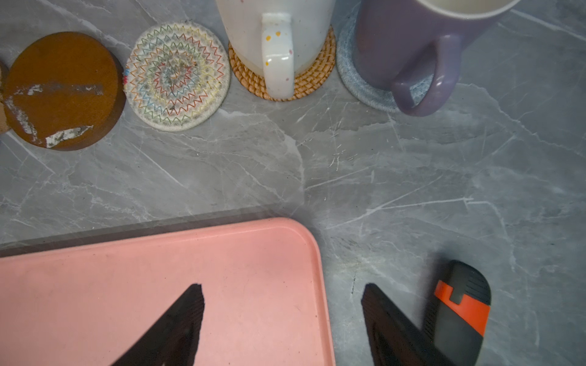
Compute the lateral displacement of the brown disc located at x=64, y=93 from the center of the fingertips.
Left by 20.7 centimetres

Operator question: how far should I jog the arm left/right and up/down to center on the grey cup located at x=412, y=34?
Right by 8.1 centimetres, up by 10.4 centimetres

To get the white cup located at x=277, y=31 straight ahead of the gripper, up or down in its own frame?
Up

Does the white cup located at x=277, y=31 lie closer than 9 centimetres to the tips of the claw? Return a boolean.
False

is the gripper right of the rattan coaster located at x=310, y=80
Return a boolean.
False

